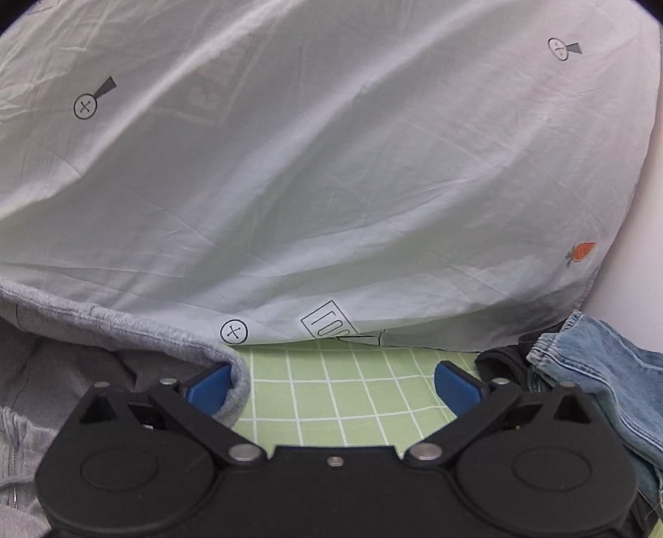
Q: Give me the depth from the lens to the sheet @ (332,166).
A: 250 millimeters.
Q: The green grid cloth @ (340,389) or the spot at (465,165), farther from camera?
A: The green grid cloth @ (340,389).
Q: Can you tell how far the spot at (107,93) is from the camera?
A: 176 millimeters.
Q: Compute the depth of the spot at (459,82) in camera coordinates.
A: 216 millimeters.
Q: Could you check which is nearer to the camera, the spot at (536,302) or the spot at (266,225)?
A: The spot at (266,225).
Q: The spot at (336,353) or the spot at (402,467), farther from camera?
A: The spot at (336,353).
